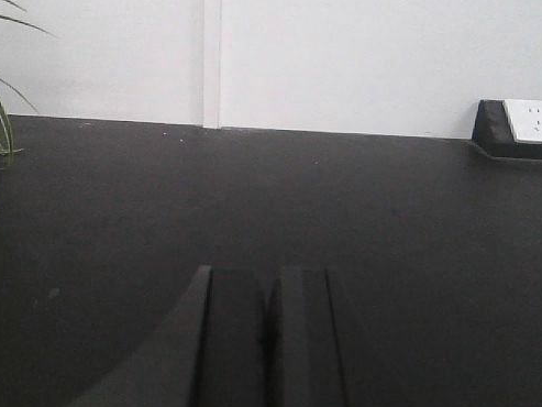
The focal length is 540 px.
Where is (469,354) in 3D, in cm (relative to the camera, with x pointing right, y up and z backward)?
(13.6, -10.3, -38.8)

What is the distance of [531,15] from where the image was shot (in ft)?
2.538

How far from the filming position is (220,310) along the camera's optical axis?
0.338 feet

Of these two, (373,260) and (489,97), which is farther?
(489,97)

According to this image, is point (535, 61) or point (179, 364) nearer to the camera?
point (179, 364)

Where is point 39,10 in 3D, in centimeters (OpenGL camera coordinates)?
(-32.7, 27.3, -76.8)

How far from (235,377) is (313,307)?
2.1 centimetres

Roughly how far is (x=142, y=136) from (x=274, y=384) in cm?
72.9

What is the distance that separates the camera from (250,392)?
0.280 feet

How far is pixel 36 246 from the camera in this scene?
0.522 meters

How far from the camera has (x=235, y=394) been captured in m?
0.085

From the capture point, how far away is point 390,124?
0.839 meters

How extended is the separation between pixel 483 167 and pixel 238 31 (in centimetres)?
39.1

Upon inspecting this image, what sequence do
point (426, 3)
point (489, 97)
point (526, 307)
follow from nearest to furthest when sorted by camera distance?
point (526, 307) < point (426, 3) < point (489, 97)

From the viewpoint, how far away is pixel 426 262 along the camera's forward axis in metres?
0.493

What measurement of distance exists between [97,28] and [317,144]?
358 mm

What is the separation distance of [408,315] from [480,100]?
51.5 centimetres

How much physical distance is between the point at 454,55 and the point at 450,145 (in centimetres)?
13.4

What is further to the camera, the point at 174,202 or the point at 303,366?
the point at 174,202

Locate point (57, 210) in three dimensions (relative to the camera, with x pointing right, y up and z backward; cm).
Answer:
(-22.7, -0.7, -59.1)

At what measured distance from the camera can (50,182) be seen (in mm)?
655

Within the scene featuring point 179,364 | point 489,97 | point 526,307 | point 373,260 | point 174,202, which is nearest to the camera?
point 179,364

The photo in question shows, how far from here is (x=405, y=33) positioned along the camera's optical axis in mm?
785
